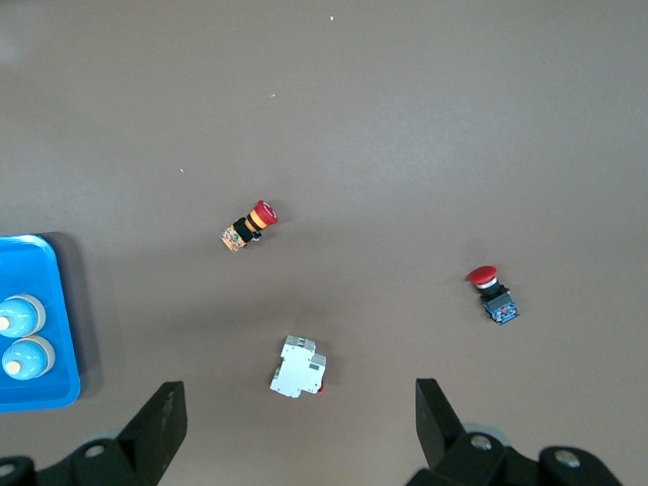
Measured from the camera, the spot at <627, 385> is 574mm away.
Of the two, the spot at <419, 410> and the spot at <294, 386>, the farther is the spot at <294, 386>.
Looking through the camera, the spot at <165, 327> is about 592mm away.
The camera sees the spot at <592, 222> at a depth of 543mm.
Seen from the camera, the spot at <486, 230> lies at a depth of 551mm.
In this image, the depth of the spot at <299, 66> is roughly 529mm.
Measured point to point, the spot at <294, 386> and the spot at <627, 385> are 491mm apart.
